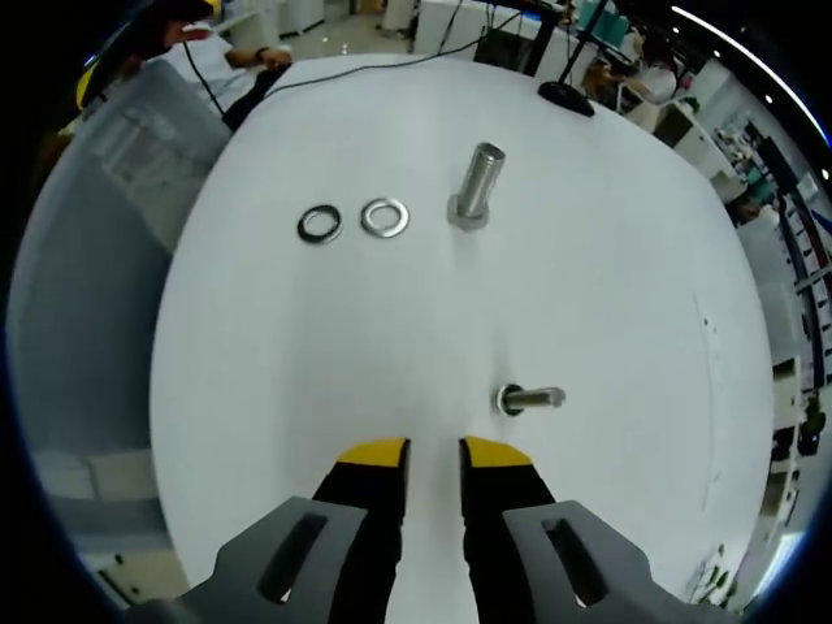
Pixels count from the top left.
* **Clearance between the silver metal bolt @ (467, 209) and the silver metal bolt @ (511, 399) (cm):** 11
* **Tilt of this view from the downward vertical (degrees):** 19
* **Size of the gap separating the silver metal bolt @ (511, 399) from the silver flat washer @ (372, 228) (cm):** 12
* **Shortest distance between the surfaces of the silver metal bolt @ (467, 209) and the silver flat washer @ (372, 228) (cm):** 3
